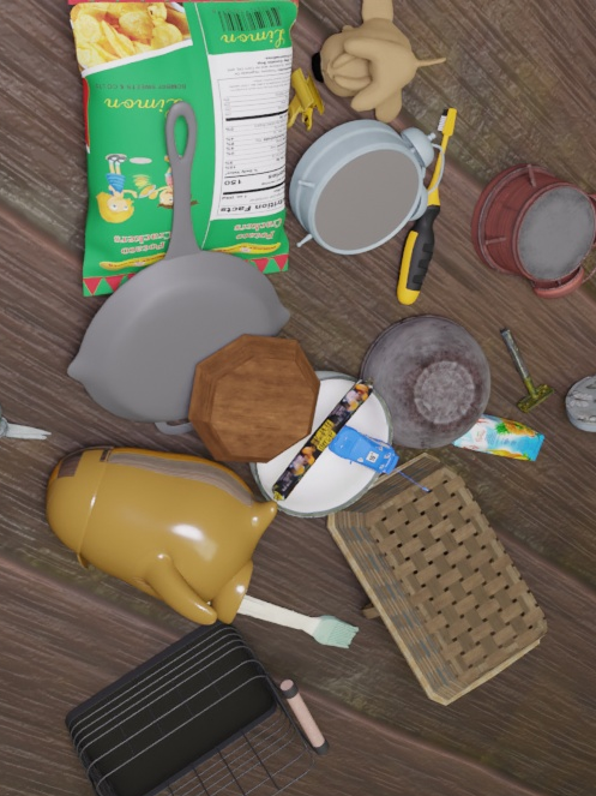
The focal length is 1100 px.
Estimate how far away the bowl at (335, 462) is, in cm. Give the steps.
Opposite edges: (372, 390), (282, 512)
Real span across the view ~ 15.4 cm
Apparent span = sqrt((372 - 282)**2 + (512 - 390)**2) = 152 px
Depth = focal length * real span / apparent span = 1100 * 15.4 / 152 = 111.4 cm
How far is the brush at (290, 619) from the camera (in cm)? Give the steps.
Opposite edges: (242, 599), (352, 640)
Real span across the view ~ 13.2 cm
Apparent span = sqrt((352 - 242)**2 + (640 - 599)**2) = 117 px
Depth = focal length * real span / apparent span = 1100 * 13.2 / 117 = 124.1 cm
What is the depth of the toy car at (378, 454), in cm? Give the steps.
Opposite edges: (329, 442), (429, 490)
Real span across the view ~ 10.9 cm
Apparent span = sqrt((429 - 329)**2 + (490 - 442)**2) = 111 px
Depth = focal length * real span / apparent span = 1100 * 10.9 / 111 = 108.0 cm
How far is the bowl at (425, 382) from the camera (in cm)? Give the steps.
Opposite edges: (425, 314), (425, 449)
Real span across the view ~ 14.0 cm
Apparent span = 449 - 314 = 135 px
Depth = focal length * real span / apparent span = 1100 * 14.0 / 135 = 114.1 cm
